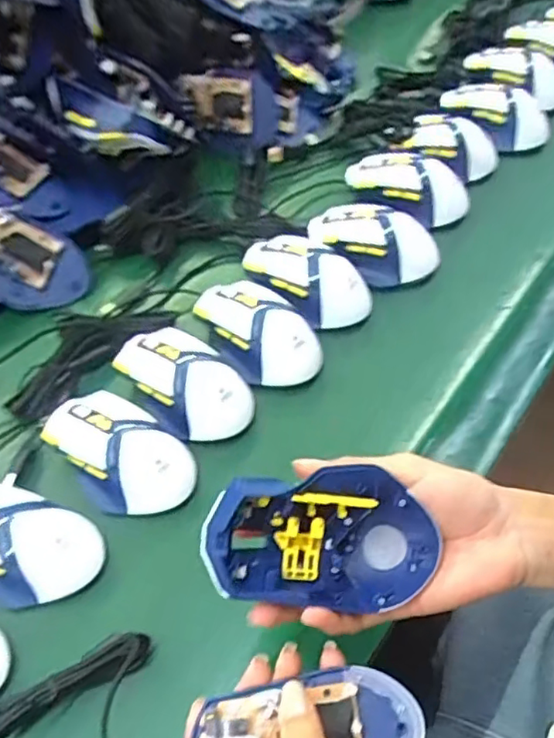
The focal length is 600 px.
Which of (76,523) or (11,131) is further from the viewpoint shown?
(11,131)

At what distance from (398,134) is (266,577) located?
52.4 centimetres

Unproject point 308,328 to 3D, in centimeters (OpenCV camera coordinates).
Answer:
(3.1, -2.7, 53.3)

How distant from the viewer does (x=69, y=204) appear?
636 mm

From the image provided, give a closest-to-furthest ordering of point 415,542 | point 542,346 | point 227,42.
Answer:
point 415,542, point 542,346, point 227,42

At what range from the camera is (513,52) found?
2.499 feet

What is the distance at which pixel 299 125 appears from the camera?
0.73 m

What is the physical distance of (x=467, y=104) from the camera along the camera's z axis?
0.72 meters

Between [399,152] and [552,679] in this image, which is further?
[399,152]

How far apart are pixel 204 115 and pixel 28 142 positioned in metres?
0.17

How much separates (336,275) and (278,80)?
11.09 inches

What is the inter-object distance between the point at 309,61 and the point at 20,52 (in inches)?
11.49

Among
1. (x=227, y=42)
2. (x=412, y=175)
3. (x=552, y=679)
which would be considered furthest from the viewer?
(x=227, y=42)

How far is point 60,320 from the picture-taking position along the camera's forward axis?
21.91 inches

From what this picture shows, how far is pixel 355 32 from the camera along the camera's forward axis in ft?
2.85

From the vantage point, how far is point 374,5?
90.9 centimetres

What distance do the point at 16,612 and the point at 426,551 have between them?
0.939 feet

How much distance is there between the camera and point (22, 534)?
416mm

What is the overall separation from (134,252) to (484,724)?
51.4 cm

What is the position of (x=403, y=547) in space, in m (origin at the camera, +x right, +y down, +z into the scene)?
(0.071, 0.101, 0.318)

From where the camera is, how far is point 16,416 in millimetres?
519

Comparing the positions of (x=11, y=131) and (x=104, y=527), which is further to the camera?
(x=11, y=131)

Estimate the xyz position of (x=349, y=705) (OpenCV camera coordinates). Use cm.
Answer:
(3.6, 17.2, 27.4)
